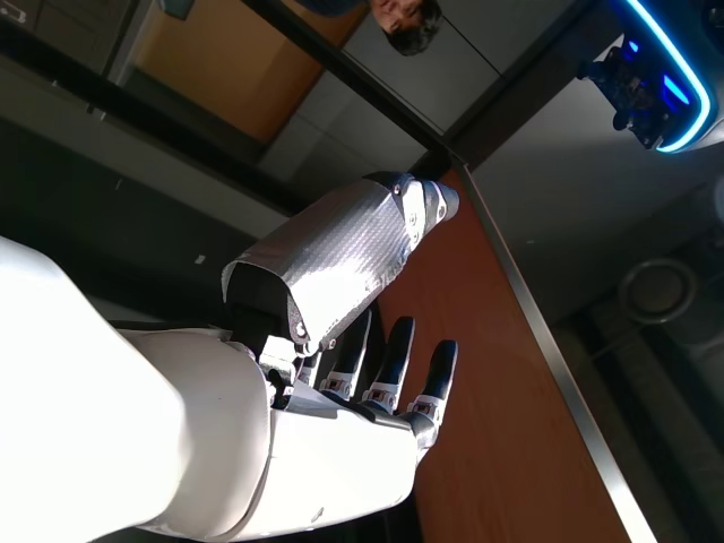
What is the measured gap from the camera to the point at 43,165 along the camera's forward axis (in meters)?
2.298

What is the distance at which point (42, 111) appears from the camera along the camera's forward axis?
81.10 inches

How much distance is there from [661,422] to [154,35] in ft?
11.987

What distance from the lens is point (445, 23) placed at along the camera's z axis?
2149mm

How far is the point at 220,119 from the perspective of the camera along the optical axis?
2.698m

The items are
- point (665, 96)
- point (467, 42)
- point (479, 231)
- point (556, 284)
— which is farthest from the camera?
point (556, 284)

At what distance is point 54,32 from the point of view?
5.841ft

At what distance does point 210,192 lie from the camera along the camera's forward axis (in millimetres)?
2481

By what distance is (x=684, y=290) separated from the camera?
2.389 meters

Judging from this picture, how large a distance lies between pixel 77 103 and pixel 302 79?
1.143m

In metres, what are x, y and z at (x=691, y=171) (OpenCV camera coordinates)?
(1.784, -0.563, 2.409)

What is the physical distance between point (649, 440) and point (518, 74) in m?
2.305

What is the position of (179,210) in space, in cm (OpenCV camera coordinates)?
(-108.2, -36.7, 257.3)

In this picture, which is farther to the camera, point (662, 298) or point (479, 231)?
point (662, 298)

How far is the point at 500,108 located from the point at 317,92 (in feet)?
3.220

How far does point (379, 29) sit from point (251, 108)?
91.9cm

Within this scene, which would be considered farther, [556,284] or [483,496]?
[556,284]

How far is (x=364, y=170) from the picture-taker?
276.5 centimetres

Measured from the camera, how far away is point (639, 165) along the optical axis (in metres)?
2.361

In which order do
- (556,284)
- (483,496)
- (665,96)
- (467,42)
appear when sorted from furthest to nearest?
(556,284) > (467,42) > (483,496) > (665,96)

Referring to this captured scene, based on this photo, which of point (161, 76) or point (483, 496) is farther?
point (161, 76)

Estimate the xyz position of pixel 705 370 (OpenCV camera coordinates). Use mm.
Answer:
(1998, 567, 2590)

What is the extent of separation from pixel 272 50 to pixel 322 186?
82.3 cm
